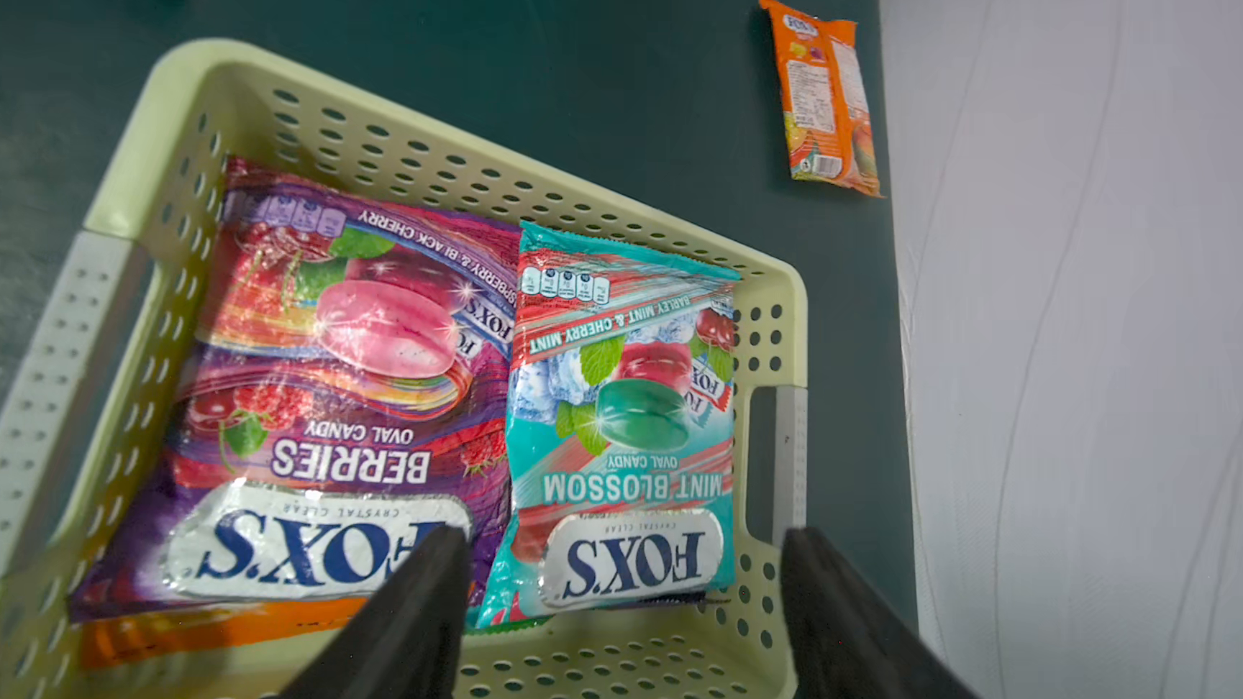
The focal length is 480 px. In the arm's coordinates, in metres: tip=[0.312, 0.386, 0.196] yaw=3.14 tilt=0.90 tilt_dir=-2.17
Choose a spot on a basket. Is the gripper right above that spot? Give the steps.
Basket: pixel (680, 661)
Where the gripper would land: (439, 478)
Error right in the image ≈ 0.140 m
Error up in the image ≈ -0.097 m
Image right, in the arm's axes = (cos(yaw), sin(yaw)) = (cos(3.14), sin(3.14)) = (-1.000, 0.002)
Image up, in the arm's axes = (-sin(yaw), cos(yaw)) = (-0.002, -1.000)
Move = error right × image right + error up × image up = 0.140 × (-1.000, 0.002) + (-0.097) × (-0.002, -1.000) = (-0.140, 0.097) m
Goal = tip + move = (0.312, 0.386) + (-0.140, 0.097) = (0.172, 0.483) m
Length of the move = √((-0.140)² + 0.097²) = 0.170 m
Lined up (within 0.02 m)? 0.170 ≥ 0.02, so no
